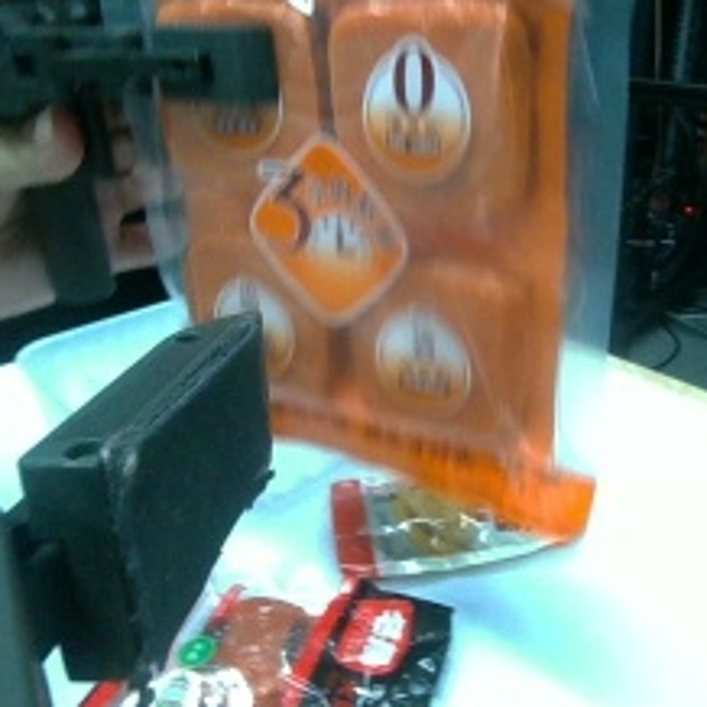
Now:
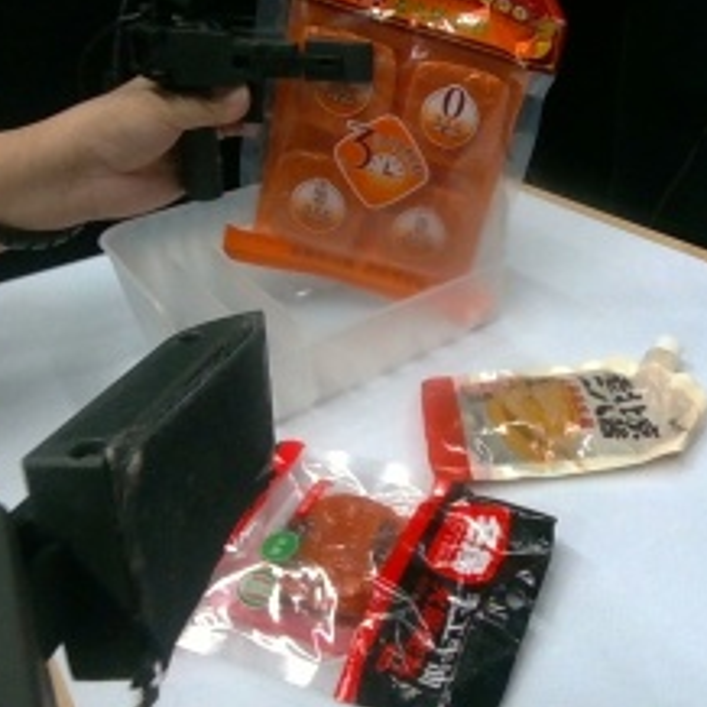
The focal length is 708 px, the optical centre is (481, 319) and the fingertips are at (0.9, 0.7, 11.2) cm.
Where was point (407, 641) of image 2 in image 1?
out of view
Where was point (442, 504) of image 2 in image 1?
[350, 601]
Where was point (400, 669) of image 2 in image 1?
out of view
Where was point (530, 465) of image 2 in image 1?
[430, 559]
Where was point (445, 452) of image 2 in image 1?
[353, 551]
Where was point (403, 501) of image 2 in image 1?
[314, 600]
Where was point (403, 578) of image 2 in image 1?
[314, 675]
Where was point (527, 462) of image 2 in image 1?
[428, 557]
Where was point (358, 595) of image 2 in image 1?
[271, 693]
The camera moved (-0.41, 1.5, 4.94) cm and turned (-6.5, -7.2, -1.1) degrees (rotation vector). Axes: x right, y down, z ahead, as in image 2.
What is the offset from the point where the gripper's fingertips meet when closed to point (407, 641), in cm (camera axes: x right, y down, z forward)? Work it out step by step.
Same point in image 1: out of view, so can't triangulate
Estimated depth: about 27.8 cm
Right of the camera = (x - centre x) * depth / focal length = (407 - 481) * 27.8 / 708 = -2.9 cm
Down from the camera = (y - centre y) * depth / focal length = (641 - 319) * 27.8 / 708 = 12.6 cm
From the fingertips = (right, down, depth) - fingertips = (-2.9, 12.6, 27.8) - (0.9, 0.7, 11.2) = (-3.8, 11.9, 16.6) cm
Between the fingers? no
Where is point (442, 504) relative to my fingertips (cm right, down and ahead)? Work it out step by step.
Same point in image 1: (350, 601)
Lens distortion: small
Without the rotation = (350, 601) rotated by (6.5, 7.2, 1.1) degrees = (439, 506)
Shift in x = 439 - 442 = -3 px, too small to triangulate
Estimated depth: about 33.7 cm
Right of the camera = (x - centre x) * depth / focal length = (442 - 481) * 33.7 / 708 = -1.9 cm
Down from the camera = (y - centre y) * depth / focal length = (504 - 319) * 33.7 / 708 = 8.8 cm
From the fingertips = (right, down, depth) - fingertips = (-1.9, 8.8, 33.7) - (0.9, 0.7, 11.2) = (-2.8, 8.1, 22.5) cm
Between the fingers? no
